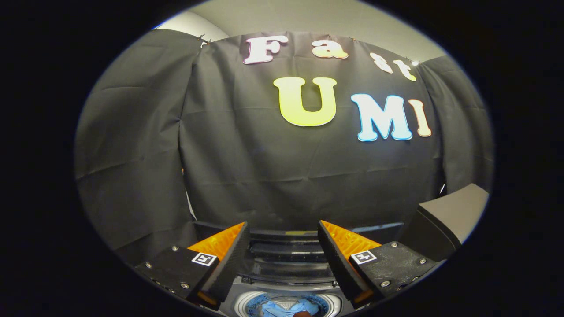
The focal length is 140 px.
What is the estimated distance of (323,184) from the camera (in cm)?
69.5

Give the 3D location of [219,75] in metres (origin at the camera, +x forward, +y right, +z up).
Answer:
(0.569, -0.359, 0.544)

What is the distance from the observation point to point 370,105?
63.0 centimetres

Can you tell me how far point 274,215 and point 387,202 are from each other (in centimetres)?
66.6

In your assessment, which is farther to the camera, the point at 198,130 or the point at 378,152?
the point at 378,152

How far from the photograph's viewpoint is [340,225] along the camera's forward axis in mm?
718

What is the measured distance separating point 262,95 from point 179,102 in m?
0.432

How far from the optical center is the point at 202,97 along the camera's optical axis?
0.552m

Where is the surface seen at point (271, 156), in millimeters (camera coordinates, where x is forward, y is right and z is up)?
(659, -69, 39)

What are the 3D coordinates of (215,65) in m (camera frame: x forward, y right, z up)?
(0.556, -0.404, 0.648)

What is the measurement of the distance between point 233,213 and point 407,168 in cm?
101.1

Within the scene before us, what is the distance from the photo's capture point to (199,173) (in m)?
0.574

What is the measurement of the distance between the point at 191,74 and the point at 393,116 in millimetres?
1188

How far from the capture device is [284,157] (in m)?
0.668

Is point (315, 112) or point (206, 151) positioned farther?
point (315, 112)

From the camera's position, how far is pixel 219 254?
80mm

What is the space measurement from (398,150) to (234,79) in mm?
991

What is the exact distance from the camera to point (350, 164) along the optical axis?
2.246 feet

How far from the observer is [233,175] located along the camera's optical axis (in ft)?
2.079

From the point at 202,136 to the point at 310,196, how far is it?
2.010 feet
